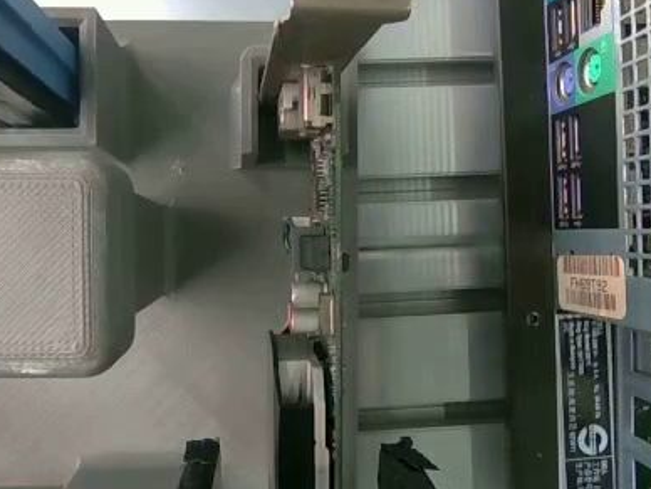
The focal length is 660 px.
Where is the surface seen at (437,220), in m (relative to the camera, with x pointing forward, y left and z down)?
(0.234, -0.038, -0.008)

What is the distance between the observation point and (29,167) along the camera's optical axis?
79 mm

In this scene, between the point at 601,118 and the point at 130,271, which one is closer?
the point at 130,271

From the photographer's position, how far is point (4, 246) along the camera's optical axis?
0.078 m

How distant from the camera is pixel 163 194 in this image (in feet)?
0.718

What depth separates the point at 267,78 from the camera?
15.5 centimetres

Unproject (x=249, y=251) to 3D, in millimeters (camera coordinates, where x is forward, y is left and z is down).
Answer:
(223, 26, 2)

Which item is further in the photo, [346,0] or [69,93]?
[69,93]

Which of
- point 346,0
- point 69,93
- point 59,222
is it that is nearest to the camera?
point 59,222

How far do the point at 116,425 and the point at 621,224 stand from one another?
0.168 m

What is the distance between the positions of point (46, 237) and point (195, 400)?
15.3 cm

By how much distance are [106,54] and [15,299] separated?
0.129 m

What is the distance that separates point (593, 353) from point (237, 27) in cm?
16.0

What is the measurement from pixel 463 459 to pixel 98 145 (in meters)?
0.163

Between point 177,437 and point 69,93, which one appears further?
point 177,437

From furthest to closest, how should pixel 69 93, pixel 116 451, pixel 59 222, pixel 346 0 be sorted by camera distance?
pixel 116 451 > pixel 69 93 > pixel 346 0 > pixel 59 222

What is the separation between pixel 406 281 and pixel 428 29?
0.288 feet

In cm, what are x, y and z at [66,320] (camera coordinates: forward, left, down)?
(7.9, 3.2, 0.9)

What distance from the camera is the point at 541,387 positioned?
22.3 cm

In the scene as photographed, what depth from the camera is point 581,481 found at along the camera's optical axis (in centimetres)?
22.4

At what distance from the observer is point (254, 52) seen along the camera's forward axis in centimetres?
18.1

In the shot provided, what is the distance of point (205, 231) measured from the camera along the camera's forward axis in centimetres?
22.1

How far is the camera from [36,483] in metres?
0.214
